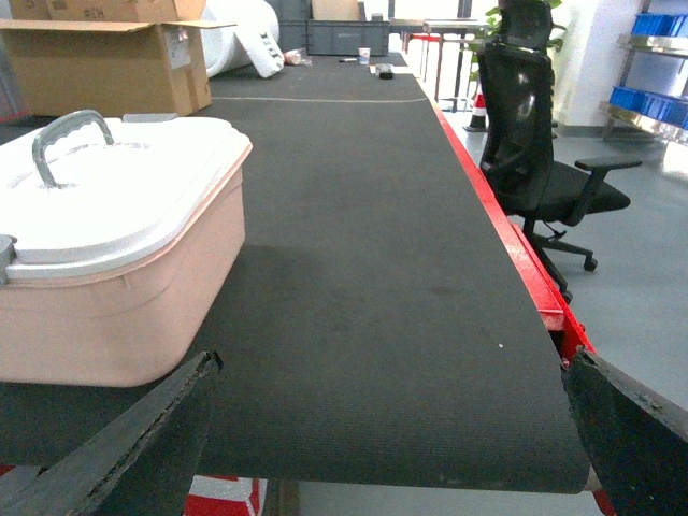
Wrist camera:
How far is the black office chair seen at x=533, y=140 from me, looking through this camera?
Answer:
156.2cm
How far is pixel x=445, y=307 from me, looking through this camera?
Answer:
48.4cm
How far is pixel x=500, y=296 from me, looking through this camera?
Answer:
50.3cm
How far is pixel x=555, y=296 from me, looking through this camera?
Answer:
50.6cm
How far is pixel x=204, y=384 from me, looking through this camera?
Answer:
9.6cm
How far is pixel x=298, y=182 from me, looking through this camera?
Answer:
82.6cm
